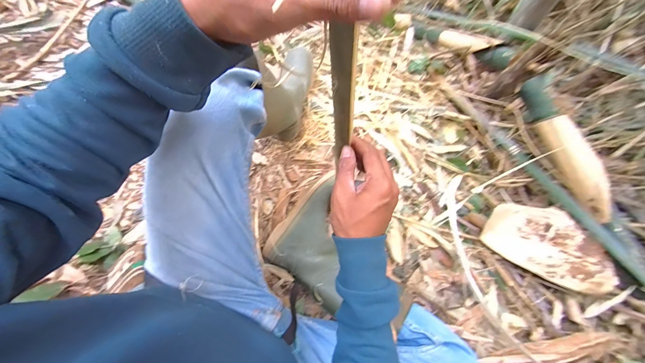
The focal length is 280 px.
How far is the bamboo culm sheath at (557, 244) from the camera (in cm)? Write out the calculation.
Endpoints: (488, 217), (620, 283)
Actual size ≈ 34.4 cm
Apparent size = √((620 − 488)² + (283 − 217)²) = 148 px
Distance = focal length × actual size ÷ apparent size = 280 × 34.4 ÷ 148 = 65.1 cm
